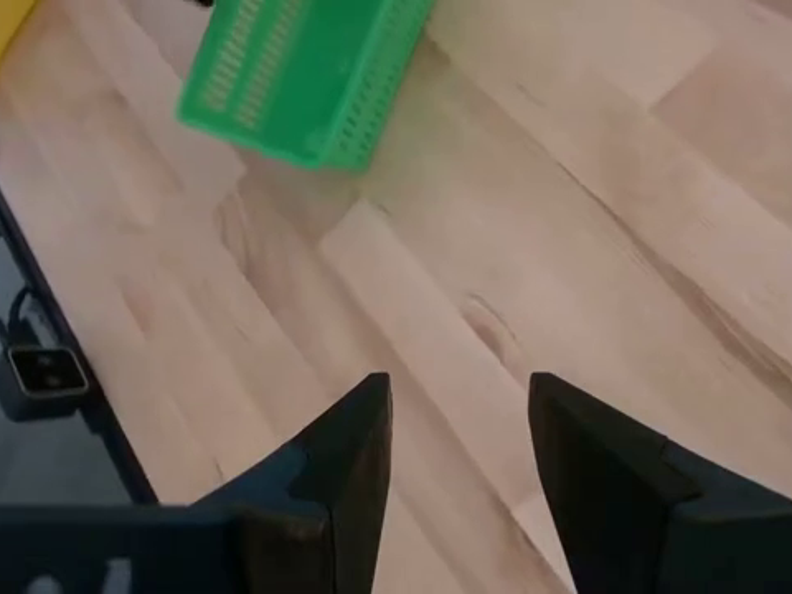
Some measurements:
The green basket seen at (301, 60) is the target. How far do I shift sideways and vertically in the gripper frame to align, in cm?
Move 8 cm left and 8 cm up.
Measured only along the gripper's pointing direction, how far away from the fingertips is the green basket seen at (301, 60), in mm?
Estimated 279 mm.
